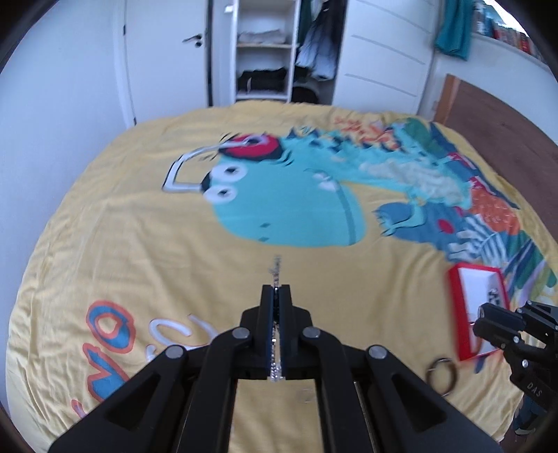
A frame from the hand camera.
depth order the spot at column 234, row 67 vs the spot at column 332, row 79 - farther ... The spot at column 332, row 79
depth order the spot at column 308, row 85 vs the spot at column 229, row 81 - farther ... The spot at column 308, row 85
depth order the spot at column 237, row 410 vs the spot at column 379, row 74 - farther ... The spot at column 379, row 74
